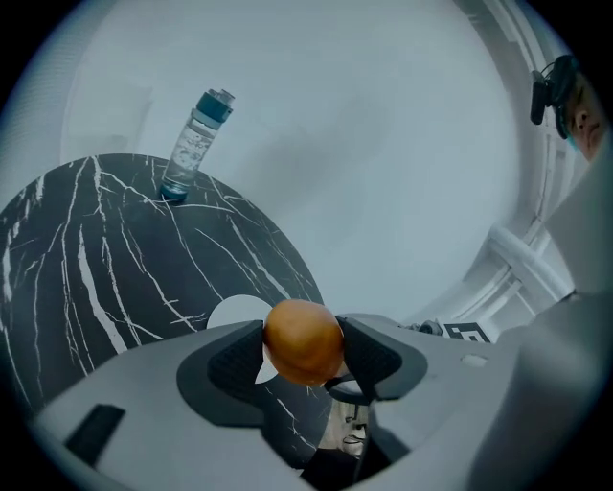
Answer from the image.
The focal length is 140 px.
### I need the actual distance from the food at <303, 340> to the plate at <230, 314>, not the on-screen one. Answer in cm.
18.7 cm.

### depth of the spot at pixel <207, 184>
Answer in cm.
40.9 cm.

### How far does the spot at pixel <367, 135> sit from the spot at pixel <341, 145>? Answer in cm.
12.1 cm.

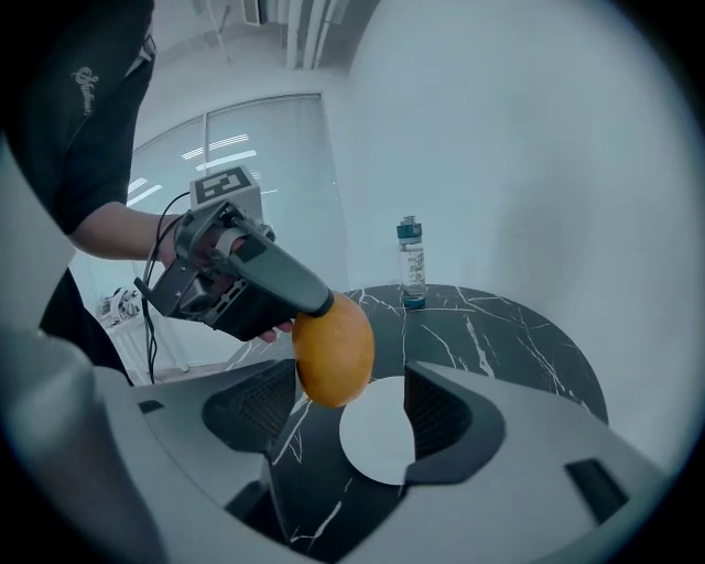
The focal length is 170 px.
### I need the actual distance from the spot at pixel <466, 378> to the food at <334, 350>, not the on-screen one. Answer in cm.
7.8 cm.

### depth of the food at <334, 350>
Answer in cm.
10.5 cm.

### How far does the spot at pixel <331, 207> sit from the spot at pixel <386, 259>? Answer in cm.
67.9 cm.

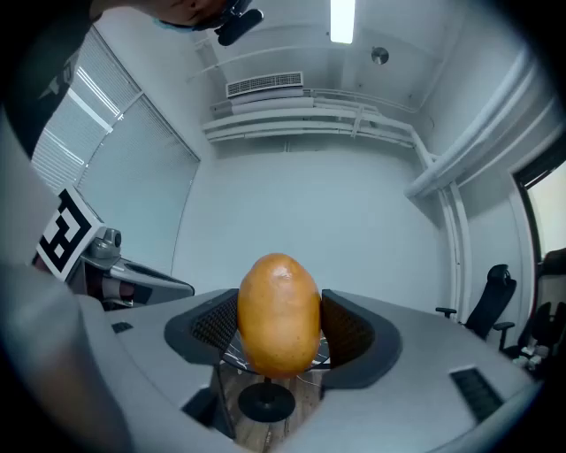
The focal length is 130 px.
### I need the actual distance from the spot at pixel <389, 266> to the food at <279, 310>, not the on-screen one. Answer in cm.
164.0 cm.

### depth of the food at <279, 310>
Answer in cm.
6.8 cm.

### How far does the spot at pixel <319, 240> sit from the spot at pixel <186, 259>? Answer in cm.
152.4 cm.

